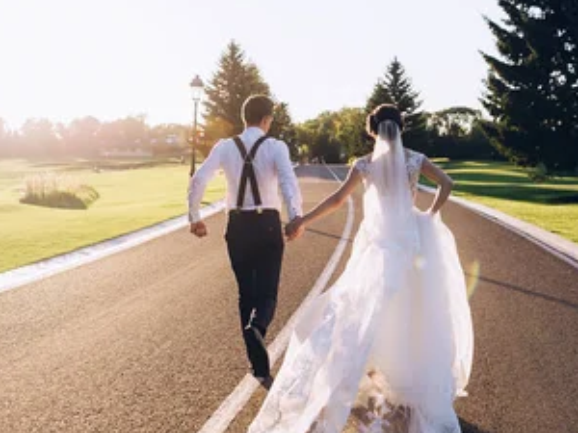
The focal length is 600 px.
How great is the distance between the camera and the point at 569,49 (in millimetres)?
27169

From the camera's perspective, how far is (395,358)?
13.3 feet

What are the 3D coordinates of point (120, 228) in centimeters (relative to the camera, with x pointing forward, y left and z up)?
(1592, 449, -28)

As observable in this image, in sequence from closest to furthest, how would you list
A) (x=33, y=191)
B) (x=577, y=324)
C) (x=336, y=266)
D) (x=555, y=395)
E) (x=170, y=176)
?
(x=555, y=395) < (x=577, y=324) < (x=336, y=266) < (x=33, y=191) < (x=170, y=176)

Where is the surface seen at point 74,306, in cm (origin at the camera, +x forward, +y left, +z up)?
(779, 278, -116)

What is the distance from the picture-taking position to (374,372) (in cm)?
420

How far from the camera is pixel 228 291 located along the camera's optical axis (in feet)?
28.0

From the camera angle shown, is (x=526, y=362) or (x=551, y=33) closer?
(x=526, y=362)

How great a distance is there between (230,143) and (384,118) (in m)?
1.39

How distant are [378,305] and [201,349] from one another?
8.44 feet

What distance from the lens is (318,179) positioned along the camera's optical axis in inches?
1700

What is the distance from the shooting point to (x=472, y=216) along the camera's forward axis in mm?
19436

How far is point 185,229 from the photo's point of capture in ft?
52.4

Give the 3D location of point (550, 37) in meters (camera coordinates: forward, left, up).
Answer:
(27.02, -11.80, 8.14)

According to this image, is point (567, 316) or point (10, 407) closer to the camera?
point (10, 407)

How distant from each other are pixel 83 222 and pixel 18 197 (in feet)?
38.0

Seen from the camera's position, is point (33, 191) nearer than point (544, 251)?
No

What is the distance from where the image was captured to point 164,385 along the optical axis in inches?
198

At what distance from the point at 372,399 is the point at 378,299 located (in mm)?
699

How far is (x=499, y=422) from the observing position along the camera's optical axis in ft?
14.7

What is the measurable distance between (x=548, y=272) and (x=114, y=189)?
106 ft

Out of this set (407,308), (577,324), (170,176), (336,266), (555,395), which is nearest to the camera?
(407,308)

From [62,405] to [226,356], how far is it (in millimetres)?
1598
